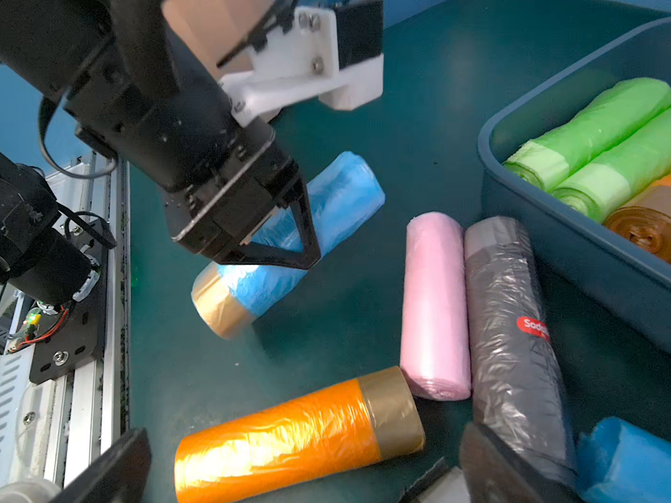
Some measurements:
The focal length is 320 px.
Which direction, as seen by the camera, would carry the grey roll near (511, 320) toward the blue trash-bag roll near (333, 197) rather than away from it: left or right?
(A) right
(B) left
(B)
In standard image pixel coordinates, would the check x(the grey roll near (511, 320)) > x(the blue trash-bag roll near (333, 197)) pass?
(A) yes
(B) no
(A)
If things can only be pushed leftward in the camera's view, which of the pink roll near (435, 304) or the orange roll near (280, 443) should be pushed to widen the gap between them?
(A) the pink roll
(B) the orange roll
(B)
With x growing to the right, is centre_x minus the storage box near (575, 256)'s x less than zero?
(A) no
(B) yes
(B)
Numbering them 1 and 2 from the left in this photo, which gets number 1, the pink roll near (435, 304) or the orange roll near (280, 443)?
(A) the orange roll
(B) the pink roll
(A)
